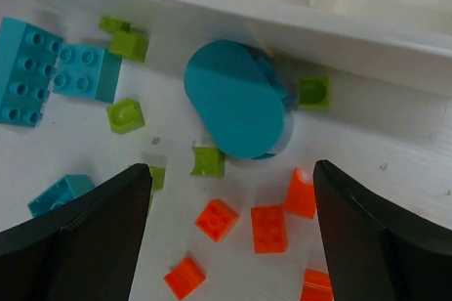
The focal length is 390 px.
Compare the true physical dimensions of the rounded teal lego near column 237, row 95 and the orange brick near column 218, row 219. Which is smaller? the orange brick
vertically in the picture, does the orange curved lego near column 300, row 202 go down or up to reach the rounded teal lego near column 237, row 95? up
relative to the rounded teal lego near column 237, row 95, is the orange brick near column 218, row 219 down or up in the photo down
